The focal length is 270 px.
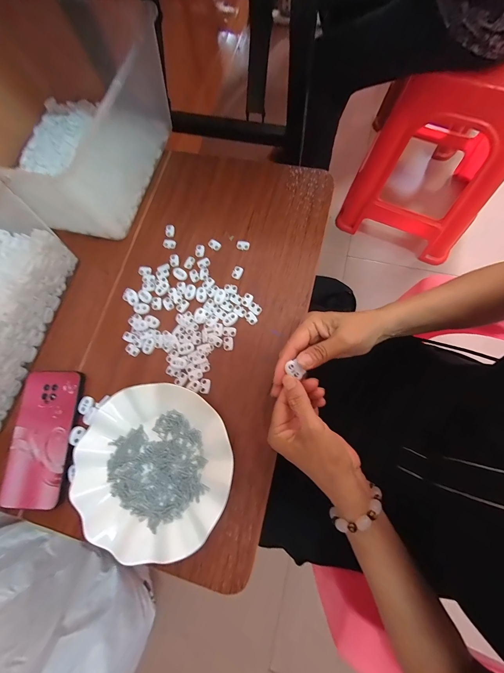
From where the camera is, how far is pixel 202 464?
327 millimetres

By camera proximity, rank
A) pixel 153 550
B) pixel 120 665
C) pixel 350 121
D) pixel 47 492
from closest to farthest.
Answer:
pixel 153 550
pixel 47 492
pixel 120 665
pixel 350 121

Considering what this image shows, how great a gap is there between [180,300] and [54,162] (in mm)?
345

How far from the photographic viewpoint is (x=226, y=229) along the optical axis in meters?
0.420

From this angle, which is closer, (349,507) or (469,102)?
(349,507)

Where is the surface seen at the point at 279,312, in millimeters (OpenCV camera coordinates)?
(39, -33, 378)

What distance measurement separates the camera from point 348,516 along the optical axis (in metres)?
0.254

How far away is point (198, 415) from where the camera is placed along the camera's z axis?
33.4cm

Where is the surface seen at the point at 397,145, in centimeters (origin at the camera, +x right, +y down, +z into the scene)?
(39.1, -51.3, 73.1)

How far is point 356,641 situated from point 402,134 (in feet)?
3.239

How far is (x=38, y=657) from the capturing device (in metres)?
0.410

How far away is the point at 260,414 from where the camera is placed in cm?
34.4

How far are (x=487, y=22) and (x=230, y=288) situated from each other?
0.631 m

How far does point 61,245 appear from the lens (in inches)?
15.27

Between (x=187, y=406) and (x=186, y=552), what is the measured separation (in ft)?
0.491

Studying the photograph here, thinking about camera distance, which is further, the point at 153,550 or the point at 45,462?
the point at 45,462

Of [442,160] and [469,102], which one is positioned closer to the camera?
[469,102]

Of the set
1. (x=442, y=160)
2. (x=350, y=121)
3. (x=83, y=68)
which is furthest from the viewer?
(x=350, y=121)

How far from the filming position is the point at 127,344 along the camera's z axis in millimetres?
381

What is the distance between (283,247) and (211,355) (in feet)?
0.632

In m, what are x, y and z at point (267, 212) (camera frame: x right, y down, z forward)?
(0.024, -0.197, 0.432)

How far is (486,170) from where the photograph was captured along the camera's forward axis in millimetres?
659

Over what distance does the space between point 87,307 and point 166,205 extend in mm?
199
